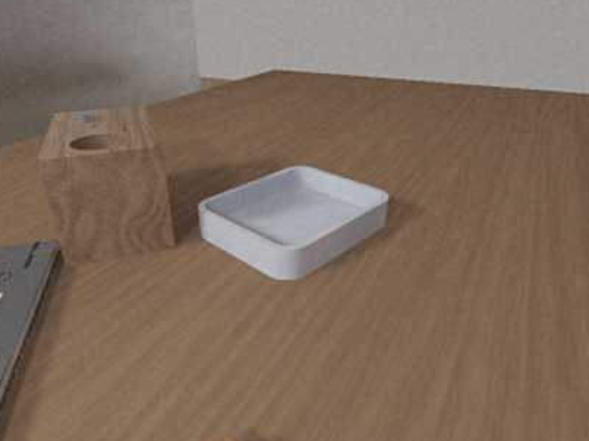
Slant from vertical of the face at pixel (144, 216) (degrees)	0
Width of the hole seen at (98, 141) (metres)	0.036
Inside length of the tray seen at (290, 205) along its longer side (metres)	0.113
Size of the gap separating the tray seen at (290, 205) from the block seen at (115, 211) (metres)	0.021
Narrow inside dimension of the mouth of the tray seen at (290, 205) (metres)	0.091
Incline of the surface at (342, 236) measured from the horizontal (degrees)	89
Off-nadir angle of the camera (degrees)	62
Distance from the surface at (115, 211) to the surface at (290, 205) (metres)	0.141
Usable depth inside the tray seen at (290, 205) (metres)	0.018
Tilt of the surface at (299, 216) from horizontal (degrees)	0
